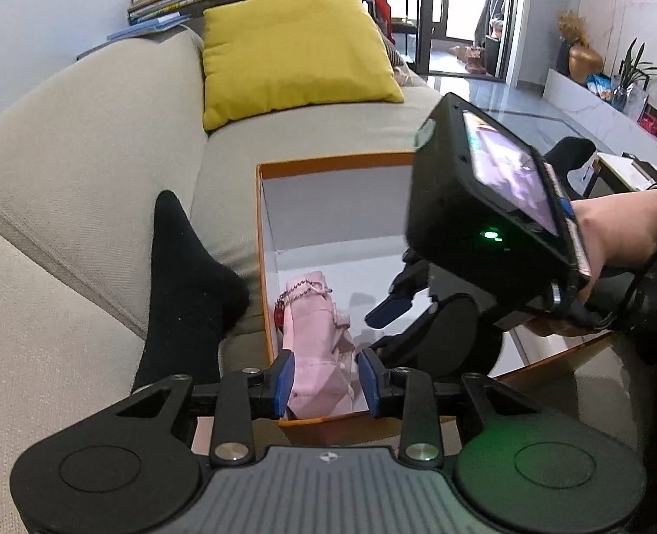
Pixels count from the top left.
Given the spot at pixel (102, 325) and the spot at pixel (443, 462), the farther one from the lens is the spot at pixel (102, 325).
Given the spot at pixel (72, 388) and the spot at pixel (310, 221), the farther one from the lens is the spot at pixel (310, 221).
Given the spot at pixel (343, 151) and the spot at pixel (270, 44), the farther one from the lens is the spot at pixel (270, 44).
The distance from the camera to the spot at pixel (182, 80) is 56.1 centimeters.
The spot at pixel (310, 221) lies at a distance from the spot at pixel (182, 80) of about 51.4 centimeters.
